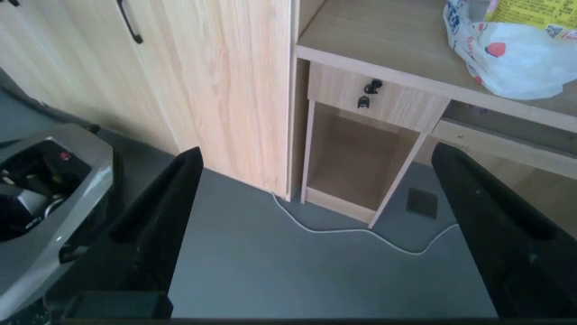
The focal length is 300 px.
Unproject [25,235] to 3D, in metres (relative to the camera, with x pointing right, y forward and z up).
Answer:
(-0.733, 0.837, -0.185)

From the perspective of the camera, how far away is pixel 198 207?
3.705 ft

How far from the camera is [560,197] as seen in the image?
3.208ft

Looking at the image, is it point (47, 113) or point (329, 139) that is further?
point (47, 113)

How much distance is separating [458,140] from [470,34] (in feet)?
0.710

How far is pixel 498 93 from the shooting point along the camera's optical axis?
1.656 feet

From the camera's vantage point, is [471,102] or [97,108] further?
[97,108]

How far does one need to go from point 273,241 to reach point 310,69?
0.647 meters

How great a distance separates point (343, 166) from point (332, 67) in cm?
54.4

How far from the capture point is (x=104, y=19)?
2.399 feet

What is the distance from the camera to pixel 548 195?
40.05 inches

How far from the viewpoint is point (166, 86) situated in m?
0.841

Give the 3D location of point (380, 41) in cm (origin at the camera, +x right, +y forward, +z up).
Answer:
(19.0, 59.9, 25.8)

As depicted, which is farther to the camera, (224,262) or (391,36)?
(224,262)

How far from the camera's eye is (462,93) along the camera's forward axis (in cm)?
53.2

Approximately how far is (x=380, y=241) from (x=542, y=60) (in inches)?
29.67

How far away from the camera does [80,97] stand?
1091 mm
